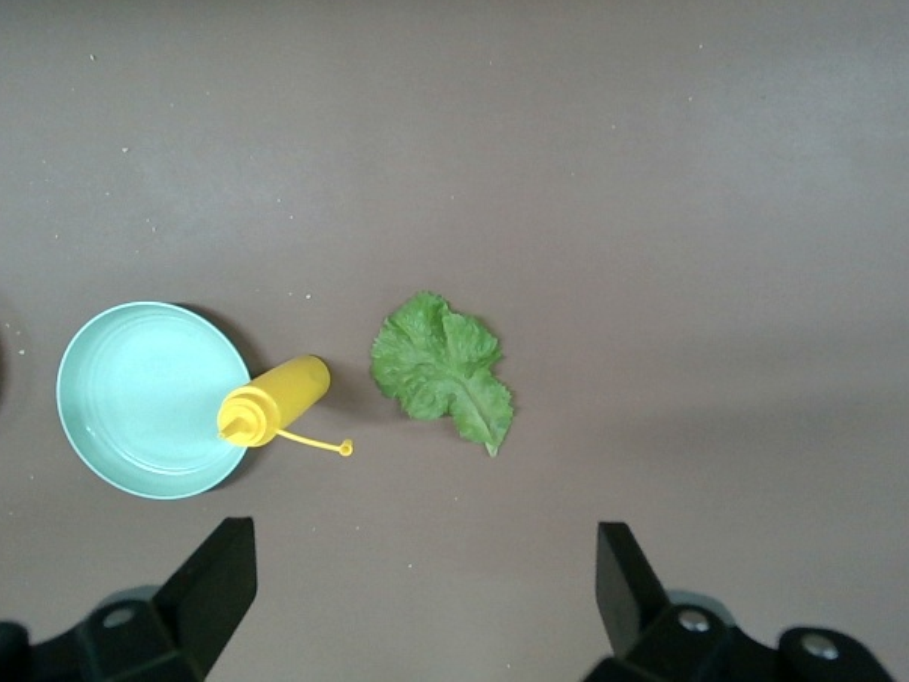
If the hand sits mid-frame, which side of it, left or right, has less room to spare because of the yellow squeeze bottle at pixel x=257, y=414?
Left.
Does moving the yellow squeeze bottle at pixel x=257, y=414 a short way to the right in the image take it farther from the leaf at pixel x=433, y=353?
No.
